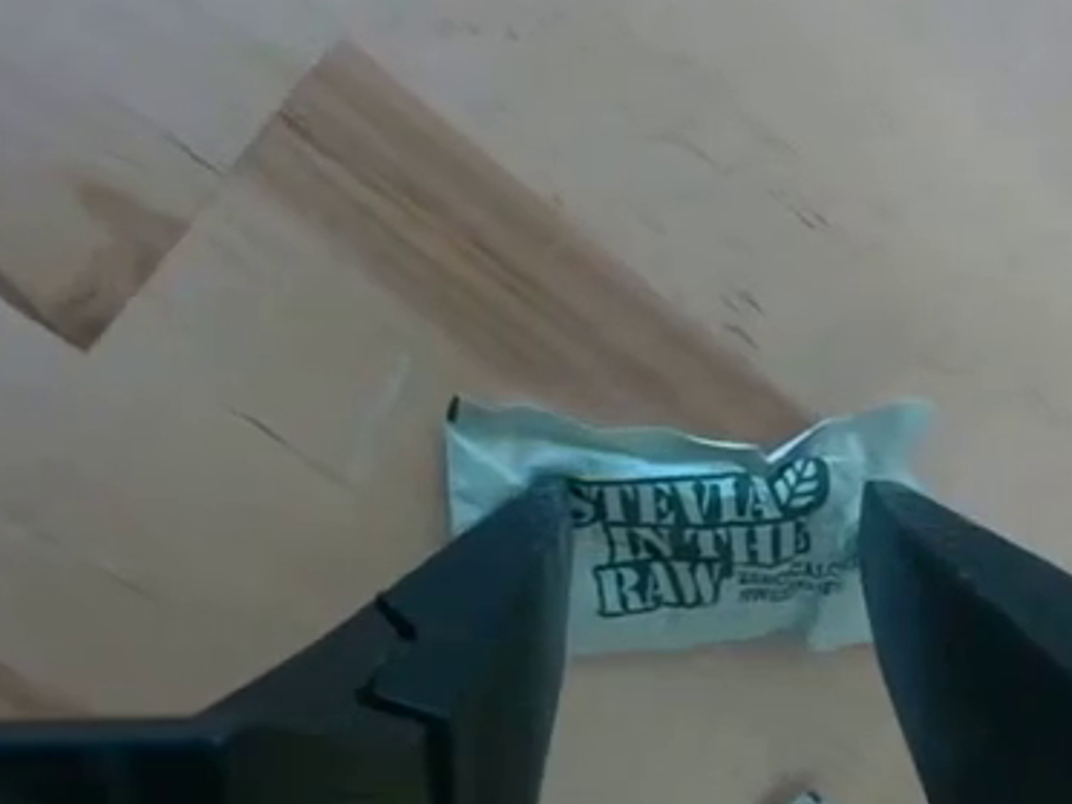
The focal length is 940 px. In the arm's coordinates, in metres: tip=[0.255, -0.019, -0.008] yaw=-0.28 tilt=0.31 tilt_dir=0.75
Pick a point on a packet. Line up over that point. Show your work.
Packet: pixel (592, 508)
Where the gripper would land: (731, 530)
Gap right in the picture: about -0.017 m
Gap up in the picture: about 0.004 m
Picture right, in the arm's axes = (cos(yaw), sin(yaw)) = (cos(-0.28), sin(-0.28)) = (0.961, -0.276)
Picture up, in the arm's axes = (-sin(yaw), cos(yaw)) = (0.276, 0.961)
Move = gap right * picture right + gap up * picture up = -0.017 * (0.961, -0.276) + 0.004 * (0.276, 0.961) = (-0.015, 0.009) m
Target = tip + move = (0.255, -0.019) + (-0.015, 0.009) = (0.240, -0.010) m
Length of the move = sqrt((-0.015)^2 + 0.009^2) = 0.017 m
Already lined up (within 0.02 m)? 0.017 < 0.02, so yes
